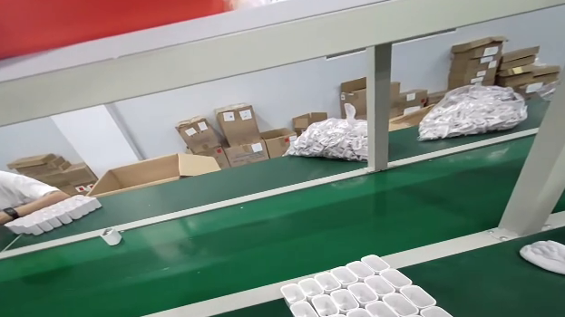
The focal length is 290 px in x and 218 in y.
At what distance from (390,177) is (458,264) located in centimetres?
43.0

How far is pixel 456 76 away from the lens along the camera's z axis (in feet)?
14.27

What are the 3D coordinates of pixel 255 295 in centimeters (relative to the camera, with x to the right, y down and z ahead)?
(-4.0, 27.7, 39.2)

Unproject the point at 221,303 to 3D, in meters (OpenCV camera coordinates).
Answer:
(-0.095, 0.295, 0.386)

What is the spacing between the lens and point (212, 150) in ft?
10.86

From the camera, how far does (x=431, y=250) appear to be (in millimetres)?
469

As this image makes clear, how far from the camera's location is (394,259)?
44.9 cm

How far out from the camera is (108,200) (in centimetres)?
104.4

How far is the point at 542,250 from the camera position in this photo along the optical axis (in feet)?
1.37

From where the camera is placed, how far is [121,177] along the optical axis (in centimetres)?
153.4

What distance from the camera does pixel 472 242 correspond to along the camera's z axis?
19.22 inches

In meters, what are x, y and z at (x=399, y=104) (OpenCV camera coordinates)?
(1.364, -0.784, 3.967)

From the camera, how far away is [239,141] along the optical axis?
3.46m
